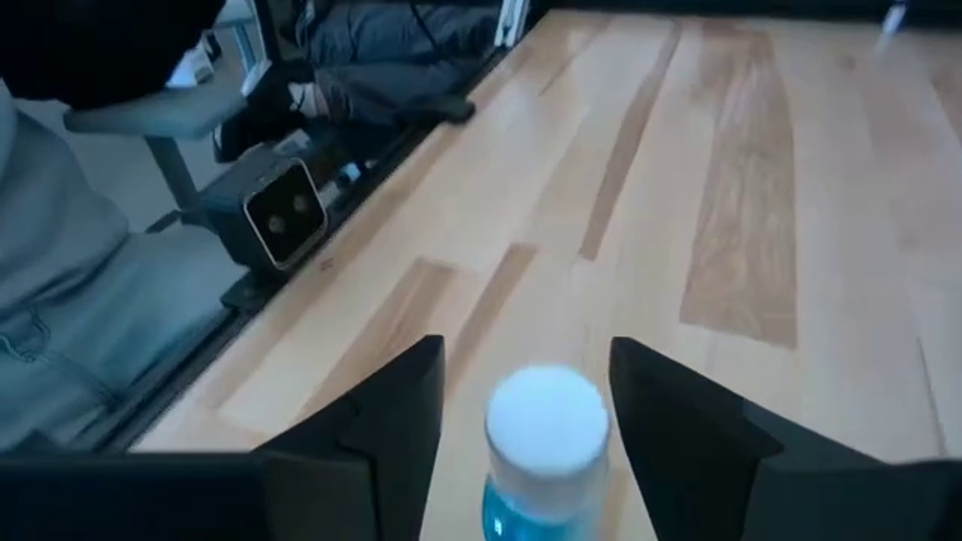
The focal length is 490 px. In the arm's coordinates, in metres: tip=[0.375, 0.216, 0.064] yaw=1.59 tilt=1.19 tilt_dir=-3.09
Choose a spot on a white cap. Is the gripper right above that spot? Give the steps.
White cap: pixel (549, 424)
Going straight down, the gripper lands at: (536, 499)
Gap right in the picture ~ 0.003 m
Gap up in the picture ~ -0.025 m, after correcting for the viewing angle (in raw pixels, the point is above the landing spot)
Picture right, in the arm's axes = (cos(yaw), sin(yaw)) = (cos(1.59), sin(1.59)) = (-0.019, 1.000)
Picture up, in the arm's axes = (-sin(yaw), cos(yaw)) = (-1.000, -0.019)
Move = gap right * picture right + gap up * picture up = 0.003 * (-0.019, 1.000) + (-0.025) * (-1.000, -0.019) = (0.025, 0.003) m
Goal = tip + move = (0.375, 0.216) + (0.025, 0.003) = (0.400, 0.219) m
Distance to move = sqrt(0.025**2 + 0.003**2) = 0.025 m
Lined up (within 0.02 m)? 0.025 >= 0.02, so no
